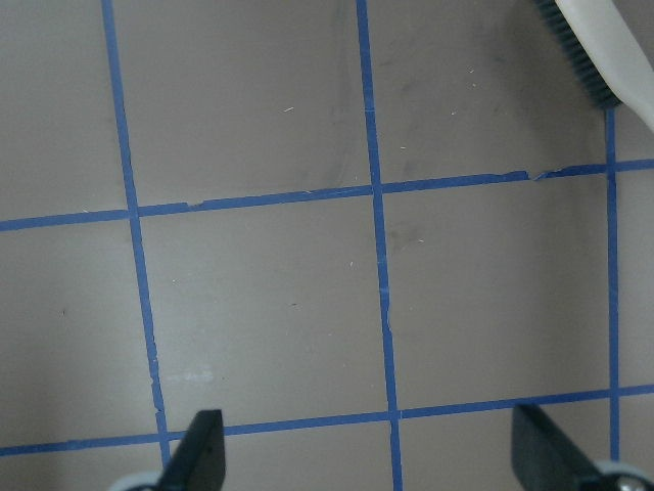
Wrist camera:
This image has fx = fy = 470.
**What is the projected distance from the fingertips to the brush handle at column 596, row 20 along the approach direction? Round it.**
The approach-axis offset between the TCP and the brush handle at column 596, row 20 is 0.28 m.

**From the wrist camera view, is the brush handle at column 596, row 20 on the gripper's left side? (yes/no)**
no

